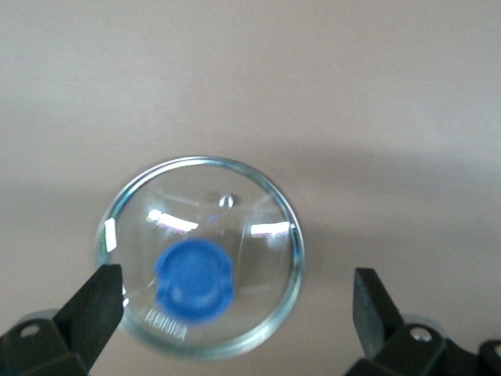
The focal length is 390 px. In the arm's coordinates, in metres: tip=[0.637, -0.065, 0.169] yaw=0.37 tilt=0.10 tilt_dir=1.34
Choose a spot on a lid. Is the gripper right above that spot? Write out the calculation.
Lid: pixel (250, 208)
Spot straight below the gripper: (240, 214)
Offset right in the image ≈ 0.009 m
Offset up in the image ≈ 0.005 m
Image right, in the arm's axes = (cos(yaw), sin(yaw)) = (cos(0.37), sin(0.37)) = (0.932, 0.362)
Image up, in the arm's axes = (-sin(yaw), cos(yaw)) = (-0.362, 0.932)
Move = offset right · image right + offset up · image up = 0.009 · (0.932, 0.362) + 0.005 · (-0.362, 0.932) = (0.007, 0.008) m
Goal = tip + move = (0.637, -0.065) + (0.007, 0.008) = (0.644, -0.057) m
Distance to move = √(0.007² + 0.008²) = 0.011 m
Lined up (within 0.02 m)? 0.011 < 0.02, so yes
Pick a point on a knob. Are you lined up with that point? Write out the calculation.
Knob: pixel (194, 279)
Spot straight below the gripper: (240, 214)
Offset right in the image ≈ -0.033 m
Offset up in the image ≈ -0.035 m
Image right, in the arm's axes = (cos(yaw), sin(yaw)) = (cos(0.37), sin(0.37)) = (0.932, 0.362)
Image up, in the arm's axes = (-sin(yaw), cos(yaw)) = (-0.362, 0.932)
Move = offset right · image right + offset up · image up = -0.033 · (0.932, 0.362) + (-0.035) · (-0.362, 0.932) = (-0.018, -0.045) m
Goal = tip + move = (0.637, -0.065) + (-0.018, -0.045) = (0.619, -0.110) m
Distance to move = √((-0.018)² + (-0.045)²) = 0.048 m
Lined up (within 0.02 m)? 0.048 ≥ 0.02, so no
